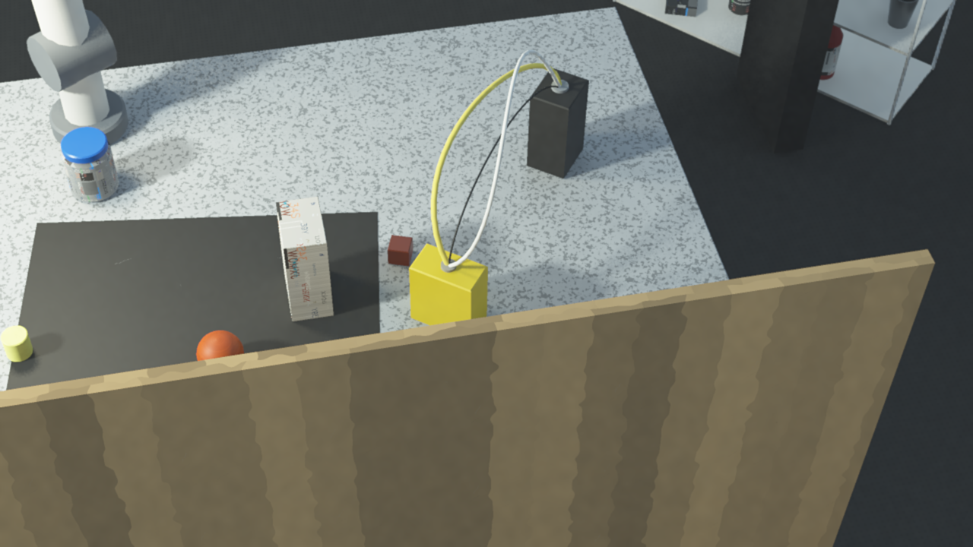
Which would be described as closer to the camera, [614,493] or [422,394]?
[422,394]

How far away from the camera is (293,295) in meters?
2.196

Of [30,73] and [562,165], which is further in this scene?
[30,73]

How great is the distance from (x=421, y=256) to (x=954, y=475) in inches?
57.16

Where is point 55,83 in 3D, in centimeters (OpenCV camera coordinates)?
(-67.5, -29.8, 236.7)

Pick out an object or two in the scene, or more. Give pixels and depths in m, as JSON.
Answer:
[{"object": "jar", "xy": [89, 164], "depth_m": 2.331}, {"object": "box", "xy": [305, 258], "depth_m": 2.142}]

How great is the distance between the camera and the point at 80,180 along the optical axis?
7.713 ft

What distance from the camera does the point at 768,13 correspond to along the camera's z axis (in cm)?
358.5

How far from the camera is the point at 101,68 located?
94.29 inches

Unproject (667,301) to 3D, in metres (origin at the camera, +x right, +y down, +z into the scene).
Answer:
(0.189, 0.030, 1.583)

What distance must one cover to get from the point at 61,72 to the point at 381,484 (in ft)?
3.231

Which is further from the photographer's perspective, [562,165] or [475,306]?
[562,165]

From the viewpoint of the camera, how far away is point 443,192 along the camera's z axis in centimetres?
242.1

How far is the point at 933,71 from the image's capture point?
3.903 m

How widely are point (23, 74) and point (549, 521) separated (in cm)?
247.7

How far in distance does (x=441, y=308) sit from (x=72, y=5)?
2.408 ft

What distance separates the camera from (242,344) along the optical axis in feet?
7.080

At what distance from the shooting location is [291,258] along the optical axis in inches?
84.10
